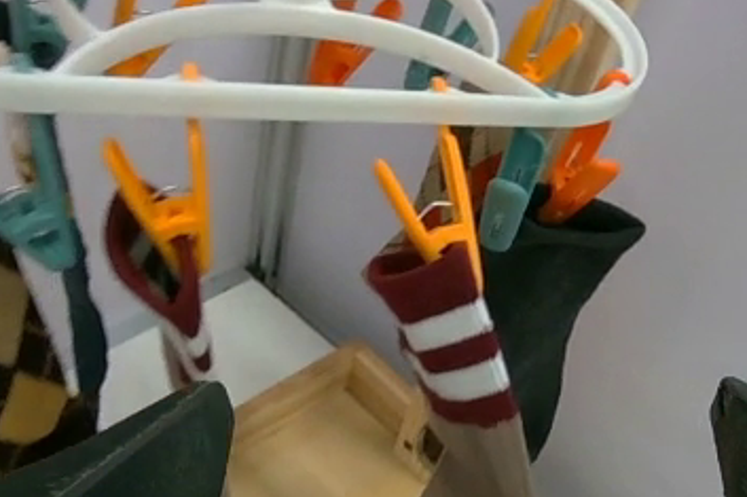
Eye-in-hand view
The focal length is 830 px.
Q1. From the striped cuff at (449, 341) to the dark sock at (542, 282): what is the 3D move in camera-relative left/right, up/down and forward/back?
A1. 3.9 cm right, 2.1 cm up, 7.7 cm forward.

Q2. Given a 5 cm finger opening, is the striped cuff narrow enough?
A2. Yes.

